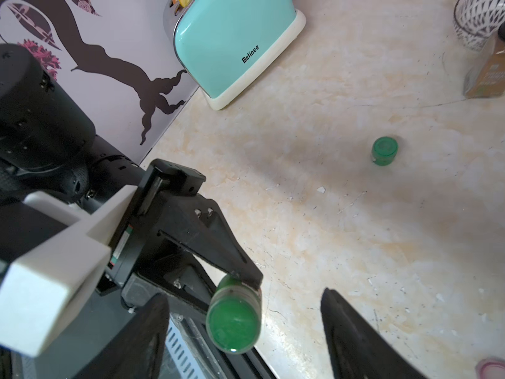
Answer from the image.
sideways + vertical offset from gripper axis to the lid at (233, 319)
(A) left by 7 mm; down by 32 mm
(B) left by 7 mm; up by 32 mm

A

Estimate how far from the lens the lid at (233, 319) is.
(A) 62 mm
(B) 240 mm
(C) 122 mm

C

